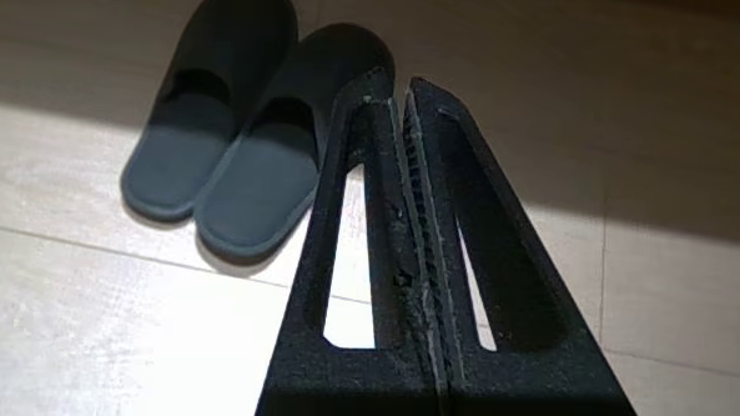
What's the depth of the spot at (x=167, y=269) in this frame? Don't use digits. Seventy-one centimetres.
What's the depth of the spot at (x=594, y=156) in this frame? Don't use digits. Seventy-nine centimetres.
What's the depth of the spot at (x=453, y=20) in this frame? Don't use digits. Eighty-four centimetres.
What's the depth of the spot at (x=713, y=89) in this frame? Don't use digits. Eighty-three centimetres.
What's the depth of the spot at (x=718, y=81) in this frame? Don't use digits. Eighty-four centimetres.
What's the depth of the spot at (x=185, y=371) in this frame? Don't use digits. Sixty-eight centimetres.
